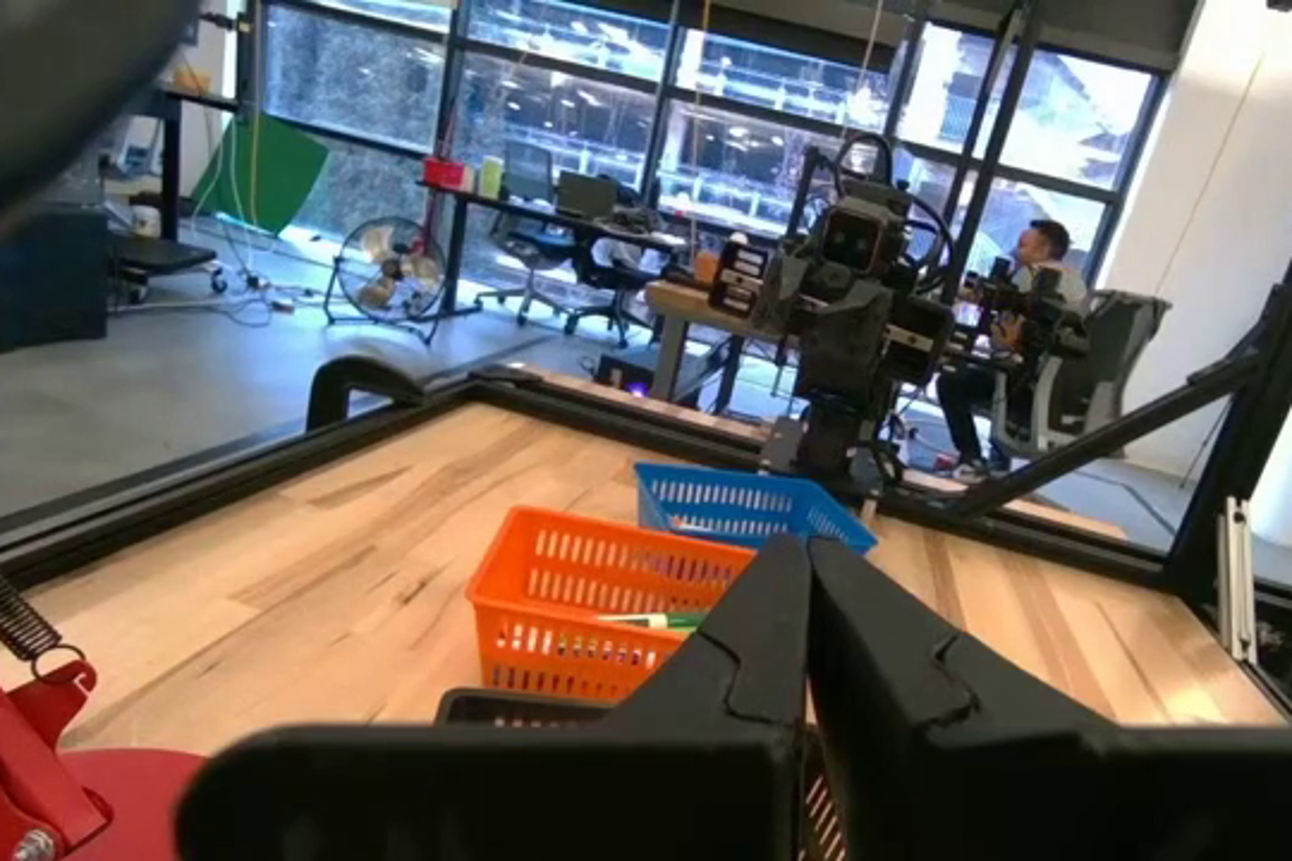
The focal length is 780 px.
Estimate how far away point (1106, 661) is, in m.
0.569
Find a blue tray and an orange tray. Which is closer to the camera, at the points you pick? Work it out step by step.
Blue tray: pixel (723, 505), depth ≈ 60.0 cm
Orange tray: pixel (570, 570), depth ≈ 45.9 cm
Depths: 45.9 < 60.0
Answer: orange tray
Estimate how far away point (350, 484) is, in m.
0.554
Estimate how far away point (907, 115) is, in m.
3.723
